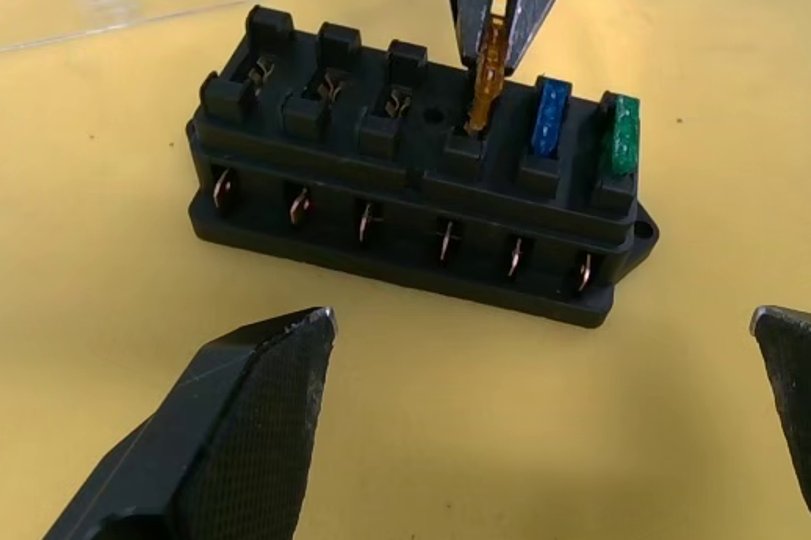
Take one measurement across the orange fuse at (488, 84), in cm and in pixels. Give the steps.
True span: about 2.2 cm
Edge pixels: (480, 132), (501, 16)
Span in the image = sqrt((501 - 480)^2 + (132 - 16)^2) = 118 px
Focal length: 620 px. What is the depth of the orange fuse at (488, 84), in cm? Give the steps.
Depth = focal length * true span / span in the image = 620 * 2.2 / 118 = 11.6 cm
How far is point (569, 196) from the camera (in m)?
0.12
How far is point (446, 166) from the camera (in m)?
0.12
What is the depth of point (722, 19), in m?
0.21
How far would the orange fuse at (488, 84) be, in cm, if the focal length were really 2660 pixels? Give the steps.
Depth = focal length * true span / span in the image = 2660 * 2.2 / 118 = 49.6 cm
